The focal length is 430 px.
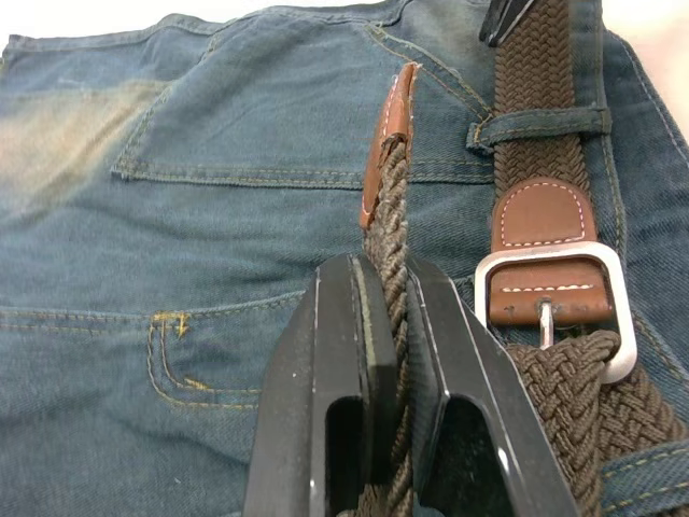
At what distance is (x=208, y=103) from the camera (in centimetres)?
24.1

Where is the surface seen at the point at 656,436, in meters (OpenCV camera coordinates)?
(0.069, 0.039, 0.093)

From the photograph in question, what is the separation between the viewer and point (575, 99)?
167 mm

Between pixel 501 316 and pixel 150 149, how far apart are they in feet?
0.68

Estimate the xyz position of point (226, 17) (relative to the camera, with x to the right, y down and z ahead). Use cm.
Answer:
(-7.9, -16.4, 28.7)

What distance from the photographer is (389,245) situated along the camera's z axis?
0.255ft

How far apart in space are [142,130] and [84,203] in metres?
0.05

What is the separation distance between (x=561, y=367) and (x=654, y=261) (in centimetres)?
7.0

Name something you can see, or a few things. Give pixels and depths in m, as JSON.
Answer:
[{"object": "braided belt", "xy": [388, 232], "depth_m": 0.079}]

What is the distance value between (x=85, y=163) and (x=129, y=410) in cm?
15.8

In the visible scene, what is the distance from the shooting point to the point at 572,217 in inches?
5.27

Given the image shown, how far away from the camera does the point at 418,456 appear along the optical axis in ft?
0.20

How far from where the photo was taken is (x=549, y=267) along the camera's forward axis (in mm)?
127

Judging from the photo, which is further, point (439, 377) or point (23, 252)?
point (23, 252)

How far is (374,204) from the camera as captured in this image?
0.09 meters

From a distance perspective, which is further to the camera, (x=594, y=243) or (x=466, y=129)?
(x=466, y=129)

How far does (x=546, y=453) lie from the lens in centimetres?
5.4

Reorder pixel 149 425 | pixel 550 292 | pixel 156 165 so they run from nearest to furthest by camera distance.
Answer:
pixel 550 292
pixel 149 425
pixel 156 165
